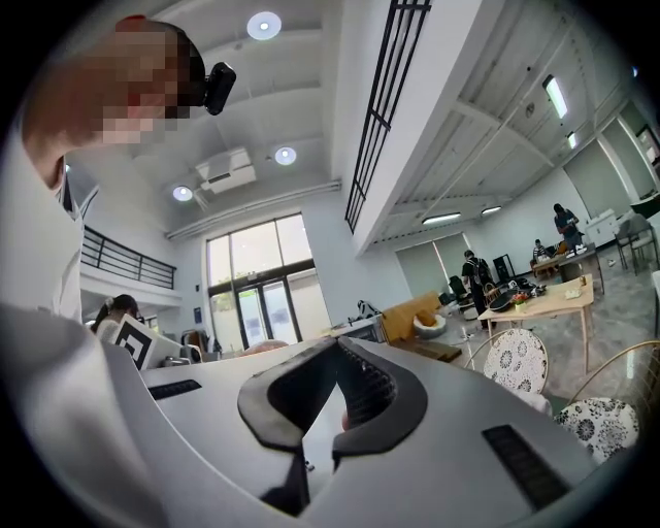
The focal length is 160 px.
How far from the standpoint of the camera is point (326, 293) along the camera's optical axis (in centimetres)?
403.3

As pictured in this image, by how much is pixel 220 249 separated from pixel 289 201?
109.88 inches

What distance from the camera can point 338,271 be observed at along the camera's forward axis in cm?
420.2

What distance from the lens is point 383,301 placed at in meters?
4.059

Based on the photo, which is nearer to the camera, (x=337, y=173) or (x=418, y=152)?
(x=418, y=152)

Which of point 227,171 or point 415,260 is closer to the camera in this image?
point 227,171

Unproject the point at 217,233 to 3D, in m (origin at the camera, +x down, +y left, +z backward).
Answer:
(-0.984, 3.926, -4.433)

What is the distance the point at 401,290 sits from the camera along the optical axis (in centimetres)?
420.5

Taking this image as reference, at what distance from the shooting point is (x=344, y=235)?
14.749 feet

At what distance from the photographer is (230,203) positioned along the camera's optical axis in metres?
4.230

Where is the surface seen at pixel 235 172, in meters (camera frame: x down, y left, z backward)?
(-2.440, 2.670, -3.437)

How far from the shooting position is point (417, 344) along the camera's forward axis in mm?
2804

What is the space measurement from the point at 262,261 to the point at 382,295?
3592mm

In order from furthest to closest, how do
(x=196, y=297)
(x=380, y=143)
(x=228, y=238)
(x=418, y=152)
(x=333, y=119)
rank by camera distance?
(x=228, y=238), (x=196, y=297), (x=333, y=119), (x=380, y=143), (x=418, y=152)

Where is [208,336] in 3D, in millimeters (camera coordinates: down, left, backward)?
(1968, 3349, -3246)

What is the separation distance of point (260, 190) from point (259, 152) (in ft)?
3.846

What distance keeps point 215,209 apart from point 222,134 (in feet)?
7.623

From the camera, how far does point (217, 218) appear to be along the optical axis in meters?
4.089

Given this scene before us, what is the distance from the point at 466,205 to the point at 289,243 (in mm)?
5160

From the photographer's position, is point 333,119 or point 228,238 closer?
point 333,119

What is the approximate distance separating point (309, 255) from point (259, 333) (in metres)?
2.659

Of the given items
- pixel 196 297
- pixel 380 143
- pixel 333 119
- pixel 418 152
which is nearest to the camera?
pixel 418 152

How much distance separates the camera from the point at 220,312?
12.765 feet
